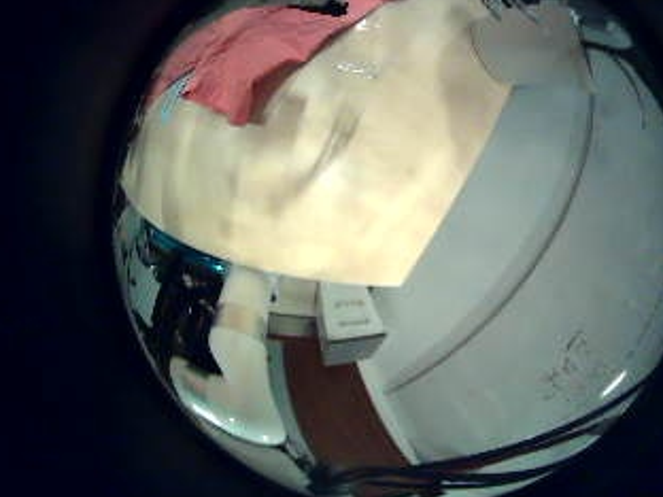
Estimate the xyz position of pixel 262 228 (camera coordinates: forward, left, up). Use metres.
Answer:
(0.262, 0.111, 0.028)

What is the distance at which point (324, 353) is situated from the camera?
3.744 feet

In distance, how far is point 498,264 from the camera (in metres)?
0.405

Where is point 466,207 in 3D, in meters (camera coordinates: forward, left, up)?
(0.551, -0.627, 0.184)

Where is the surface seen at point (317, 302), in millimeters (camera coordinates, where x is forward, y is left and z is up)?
(1327, 126, -428)

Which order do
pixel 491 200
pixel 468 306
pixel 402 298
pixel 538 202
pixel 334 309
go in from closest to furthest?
pixel 538 202, pixel 491 200, pixel 468 306, pixel 402 298, pixel 334 309

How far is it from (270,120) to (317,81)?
0.075 m

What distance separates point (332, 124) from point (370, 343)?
120.2cm

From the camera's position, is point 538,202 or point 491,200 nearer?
point 538,202

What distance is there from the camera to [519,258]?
31.7cm

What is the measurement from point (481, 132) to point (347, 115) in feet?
0.872

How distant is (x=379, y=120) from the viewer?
168mm

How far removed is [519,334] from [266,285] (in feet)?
2.693

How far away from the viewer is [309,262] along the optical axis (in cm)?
30.9

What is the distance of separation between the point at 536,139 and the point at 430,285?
92.9cm

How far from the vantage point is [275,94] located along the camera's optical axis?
0.150m

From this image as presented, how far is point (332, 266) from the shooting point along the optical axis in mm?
320

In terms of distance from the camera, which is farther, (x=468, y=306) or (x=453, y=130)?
(x=468, y=306)

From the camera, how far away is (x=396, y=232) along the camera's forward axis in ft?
0.935

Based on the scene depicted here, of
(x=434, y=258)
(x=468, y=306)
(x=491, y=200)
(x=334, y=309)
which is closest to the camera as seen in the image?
(x=491, y=200)

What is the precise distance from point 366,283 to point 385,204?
19.2 cm

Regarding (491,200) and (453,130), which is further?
(491,200)

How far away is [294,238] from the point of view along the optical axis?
0.277 m
